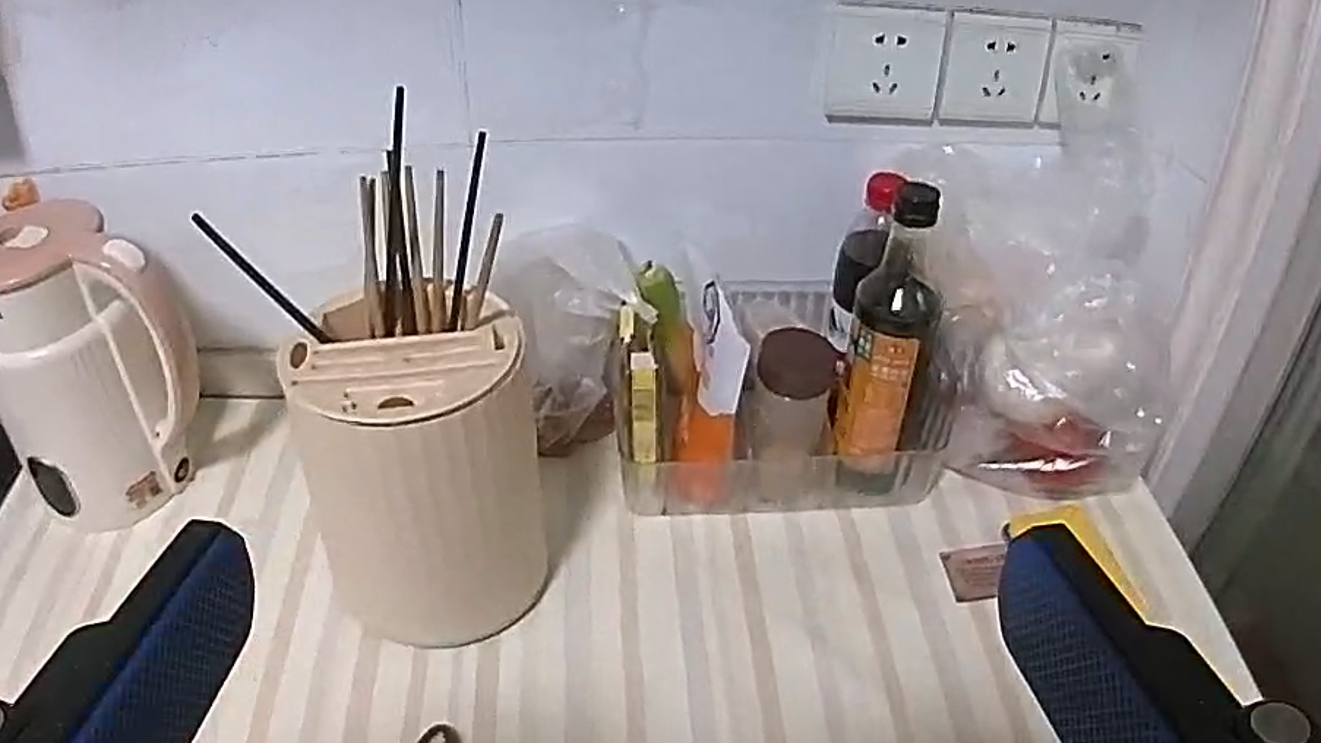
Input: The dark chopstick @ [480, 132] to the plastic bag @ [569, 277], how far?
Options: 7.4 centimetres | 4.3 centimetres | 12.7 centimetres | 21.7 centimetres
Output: 12.7 centimetres
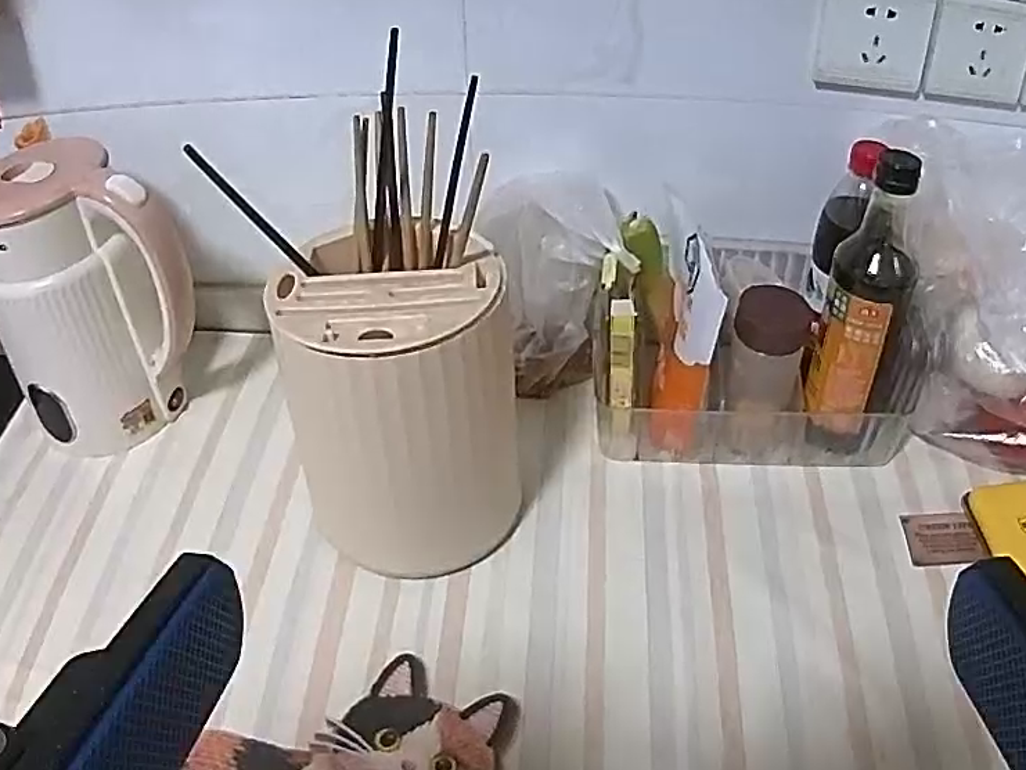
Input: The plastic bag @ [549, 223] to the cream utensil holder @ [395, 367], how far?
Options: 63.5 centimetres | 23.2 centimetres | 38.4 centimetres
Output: 23.2 centimetres
